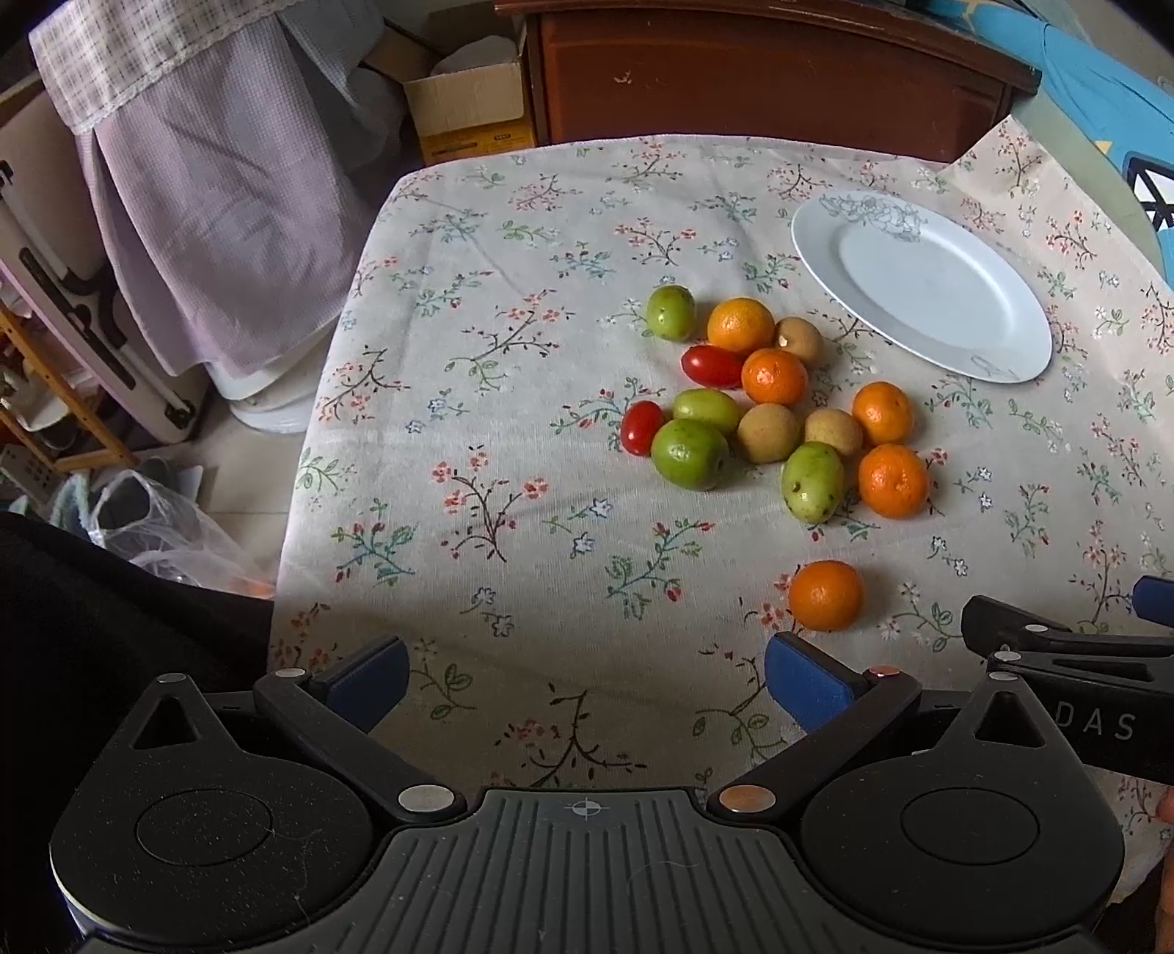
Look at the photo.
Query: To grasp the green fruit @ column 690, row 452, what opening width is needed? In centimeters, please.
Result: approximately 3.1 centimeters
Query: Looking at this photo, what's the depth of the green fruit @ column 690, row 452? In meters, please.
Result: approximately 0.217 meters
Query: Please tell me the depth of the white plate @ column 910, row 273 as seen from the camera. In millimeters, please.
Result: approximately 307 millimeters
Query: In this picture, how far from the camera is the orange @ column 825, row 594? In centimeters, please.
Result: approximately 18.5 centimeters
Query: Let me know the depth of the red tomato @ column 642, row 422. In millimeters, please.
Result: approximately 237 millimeters
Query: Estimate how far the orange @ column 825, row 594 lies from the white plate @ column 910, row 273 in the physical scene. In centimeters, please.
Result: approximately 26.6 centimeters
